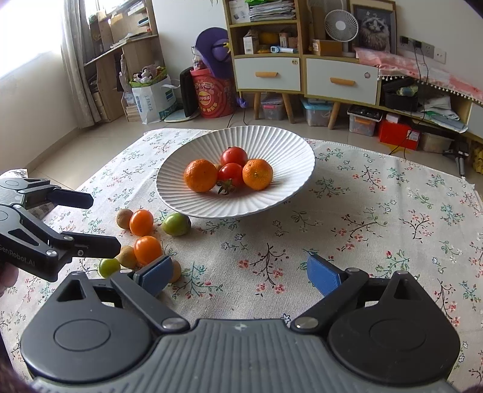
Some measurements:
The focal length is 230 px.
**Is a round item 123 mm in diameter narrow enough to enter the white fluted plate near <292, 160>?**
yes

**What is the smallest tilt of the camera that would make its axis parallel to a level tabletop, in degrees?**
41

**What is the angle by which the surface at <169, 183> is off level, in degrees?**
28

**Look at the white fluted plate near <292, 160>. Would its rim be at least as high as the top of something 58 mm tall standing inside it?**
no

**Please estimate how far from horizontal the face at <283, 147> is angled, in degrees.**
28

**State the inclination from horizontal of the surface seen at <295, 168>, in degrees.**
29

